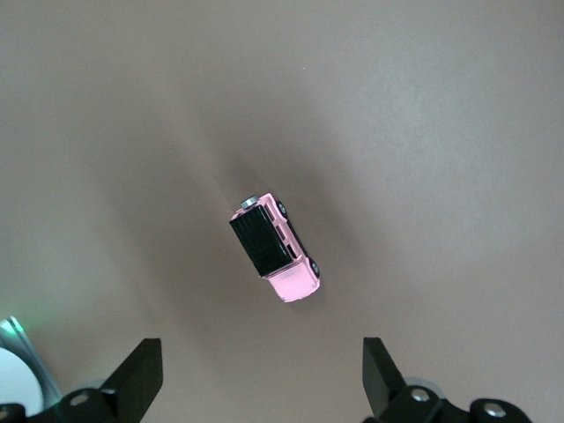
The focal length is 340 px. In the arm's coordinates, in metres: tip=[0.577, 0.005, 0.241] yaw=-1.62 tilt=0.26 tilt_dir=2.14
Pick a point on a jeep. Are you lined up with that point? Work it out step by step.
Jeep: pixel (274, 246)
Spot straight below the gripper: (321, 219)
Offset right in the picture ≈ -0.042 m
Offset up in the picture ≈ -0.017 m
Picture right, in the arm's axes = (cos(yaw), sin(yaw)) = (cos(-1.62), sin(-1.62)) = (-0.049, -0.999)
Picture up, in the arm's axes = (-sin(yaw), cos(yaw)) = (0.999, -0.049)
Move = offset right × picture right + offset up × picture up = -0.042 × (-0.049, -0.999) + (-0.017) × (0.999, -0.049) = (-0.015, 0.043) m
Goal = tip + move = (0.577, 0.005) + (-0.015, 0.043) = (0.562, 0.048) m
Distance to move = √((-0.015)² + 0.043²) = 0.046 m
Lined up (within 0.02 m)? 0.046 ≥ 0.02, so no
